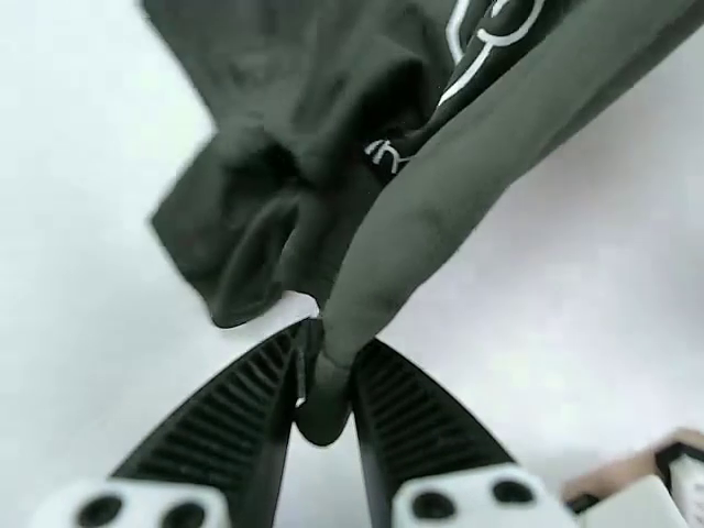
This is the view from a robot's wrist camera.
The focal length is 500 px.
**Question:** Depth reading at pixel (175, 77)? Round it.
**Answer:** 26 cm.

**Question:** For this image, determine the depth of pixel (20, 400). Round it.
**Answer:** 33 cm.

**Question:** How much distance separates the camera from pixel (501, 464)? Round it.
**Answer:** 8 cm.

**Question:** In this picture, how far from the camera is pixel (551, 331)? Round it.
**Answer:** 25 cm.

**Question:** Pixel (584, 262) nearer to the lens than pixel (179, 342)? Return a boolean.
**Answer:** True

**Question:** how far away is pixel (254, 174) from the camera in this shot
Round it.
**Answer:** 25 cm.

